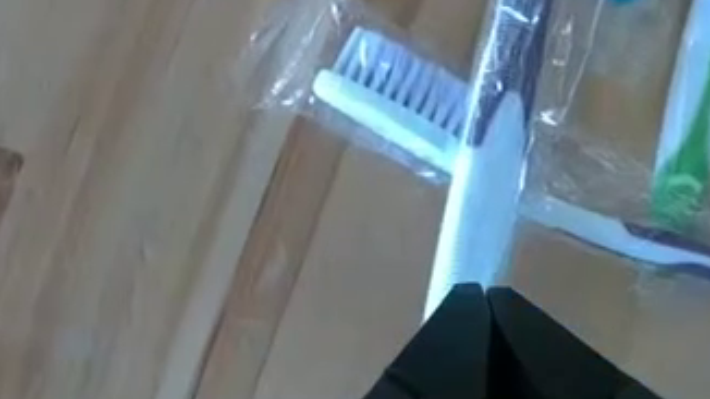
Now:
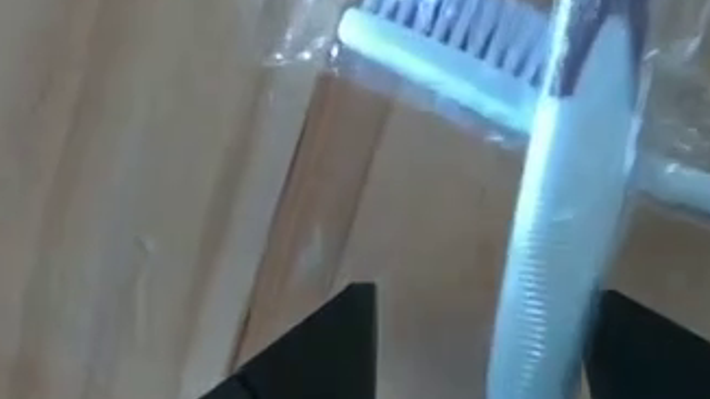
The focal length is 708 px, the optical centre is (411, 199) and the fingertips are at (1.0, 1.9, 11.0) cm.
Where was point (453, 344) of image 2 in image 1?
[383, 339]
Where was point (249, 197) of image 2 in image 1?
[232, 214]
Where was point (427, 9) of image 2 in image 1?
[382, 73]
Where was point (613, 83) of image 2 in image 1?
[509, 139]
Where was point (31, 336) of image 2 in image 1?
[42, 325]
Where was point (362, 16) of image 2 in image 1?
[332, 76]
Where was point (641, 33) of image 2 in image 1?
[529, 104]
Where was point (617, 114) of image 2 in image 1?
[512, 161]
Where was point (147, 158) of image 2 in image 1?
[153, 180]
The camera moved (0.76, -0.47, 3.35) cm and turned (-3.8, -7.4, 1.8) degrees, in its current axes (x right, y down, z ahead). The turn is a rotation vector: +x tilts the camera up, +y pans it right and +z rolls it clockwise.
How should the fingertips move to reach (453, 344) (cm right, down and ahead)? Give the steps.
Match in image 1: (383, 339)
Lens distortion: small
Corrected for the turn = (383, 339) rotated by (3.8, 7.4, -1.8) degrees = (478, 290)
Shift in y = 290 - 344 = -54 px
Pixels from centre = 290 - 199 = 91 px
Depth = (focal length * move down - pixels from centre * move ahead) / shift = (708 * (-0.47) - 91 * 3.35) / (-54) = (-332.76 - 304.85) / (-54) = -637.61 / (-54) = 11.8 cm
Right of the camera = (x - centre x) * depth / focal length = (453 - 411) * 11.8 / 708 = 0.7 cm
Down from the camera = (y - centre y) * depth / focal length = (344 - 199) * 11.8 / 708 = 2.4 cm
Offset = (right, down, depth) - fingertips = (0.7, 2.4, 11.8) - (1.0, 1.9, 11.0) = (-0.3, 0.5, 0.8) cm
Between the fingers? maybe
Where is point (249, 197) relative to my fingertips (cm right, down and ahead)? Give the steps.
Match in image 1: (232, 214)
Lens distortion: small
Corrected for the turn = (232, 214) rotated by (3.8, 7.4, -1.8) degrees = (326, 171)
Shift in x = 326 - 249 = 77 px
Pixels from centre = 326 - 411 = -85 px
Depth = (focal length * move right - pixels from centre * move ahead) / shift = (708 * 0.76 - (-85) * 3.35) / 77 = (538.08 - (-284.75)) / 77 = 822.83 / 77 = 10.7 cm
Right of the camera = (x - centre x) * depth / focal length = (249 - 411) * 10.7 / 708 = -2.4 cm
Down from the camera = (y - centre y) * depth / focal length = (197 - 199) * 10.7 / 708 = 0.0 cm
Offset = (right, down, depth) - fingertips = (-2.4, 0.0, 10.7) - (1.0, 1.9, 11.0) = (-3.4, -1.9, -0.3) cm
Between the fingers? no
